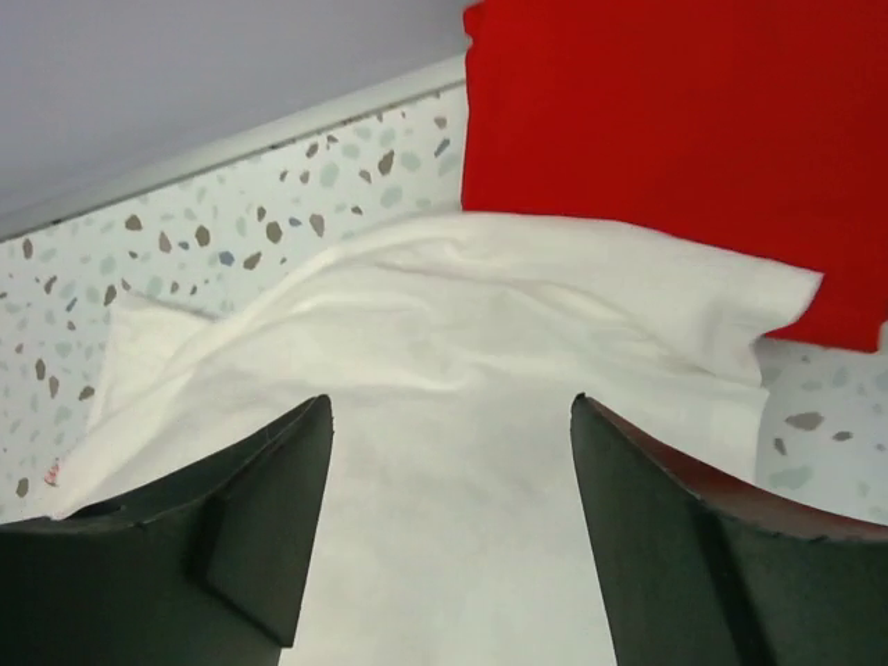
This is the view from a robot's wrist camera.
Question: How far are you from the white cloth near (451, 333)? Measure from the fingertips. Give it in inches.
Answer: approx. 9.7 in

